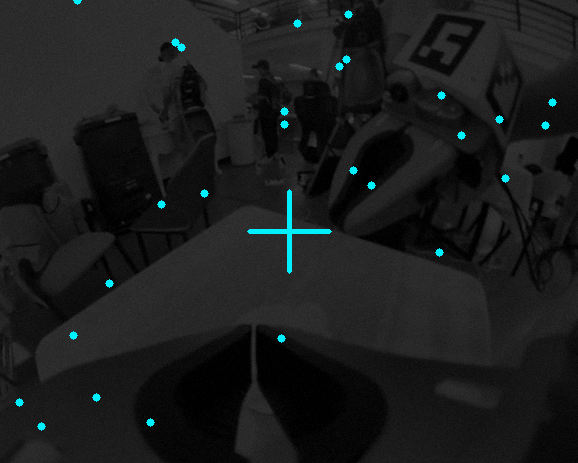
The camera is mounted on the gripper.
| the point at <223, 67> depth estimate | 2.696 m. |
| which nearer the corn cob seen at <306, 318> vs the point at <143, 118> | The corn cob seen at <306, 318>. |
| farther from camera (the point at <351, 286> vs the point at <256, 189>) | The point at <256, 189>. |
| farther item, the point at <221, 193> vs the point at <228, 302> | The point at <221, 193>. |
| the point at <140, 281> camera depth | 0.344 m. |
